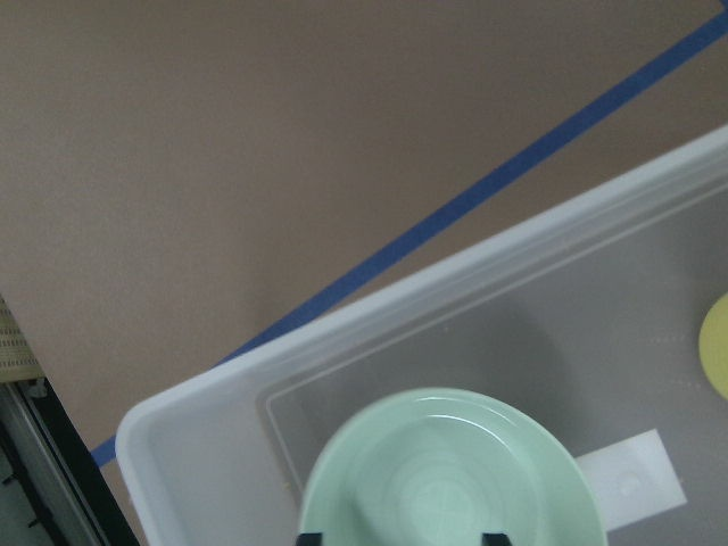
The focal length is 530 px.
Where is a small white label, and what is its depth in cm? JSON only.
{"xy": [633, 480], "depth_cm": 24.1}
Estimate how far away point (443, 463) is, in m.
0.251
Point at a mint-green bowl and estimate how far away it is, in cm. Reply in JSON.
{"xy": [433, 466], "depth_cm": 25.2}
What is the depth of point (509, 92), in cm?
26.5
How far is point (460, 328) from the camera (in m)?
0.258
